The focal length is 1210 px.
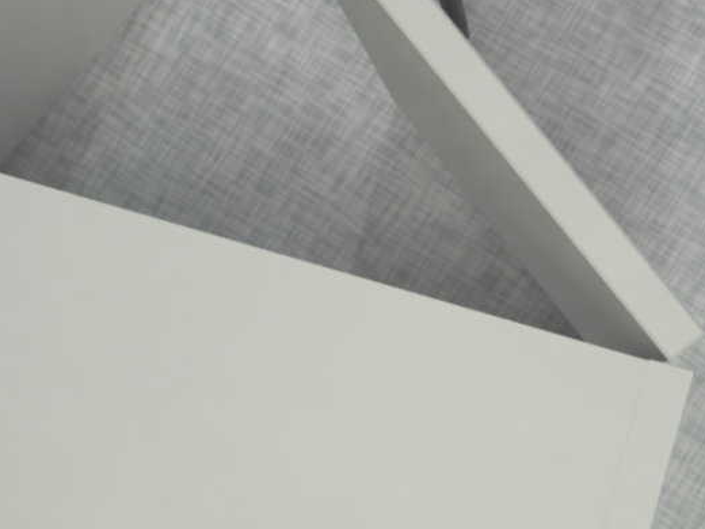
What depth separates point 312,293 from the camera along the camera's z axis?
0.379 metres

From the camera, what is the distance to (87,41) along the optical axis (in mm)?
813

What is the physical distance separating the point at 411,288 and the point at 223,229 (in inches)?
5.23

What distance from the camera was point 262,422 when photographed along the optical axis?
378 mm

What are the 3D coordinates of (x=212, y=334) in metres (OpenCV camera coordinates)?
(-0.044, 0.022, 0.383)

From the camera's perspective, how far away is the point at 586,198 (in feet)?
1.209

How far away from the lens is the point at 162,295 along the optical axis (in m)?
0.387

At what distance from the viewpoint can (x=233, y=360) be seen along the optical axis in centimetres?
38.2

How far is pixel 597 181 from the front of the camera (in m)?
0.777

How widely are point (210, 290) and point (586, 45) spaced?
0.471 metres

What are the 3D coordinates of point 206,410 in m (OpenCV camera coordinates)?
(-0.046, 0.046, 0.382)

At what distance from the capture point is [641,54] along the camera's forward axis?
0.779 metres

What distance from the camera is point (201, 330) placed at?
0.384 metres

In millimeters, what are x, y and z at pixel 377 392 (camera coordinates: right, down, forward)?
(8, 39, 374)
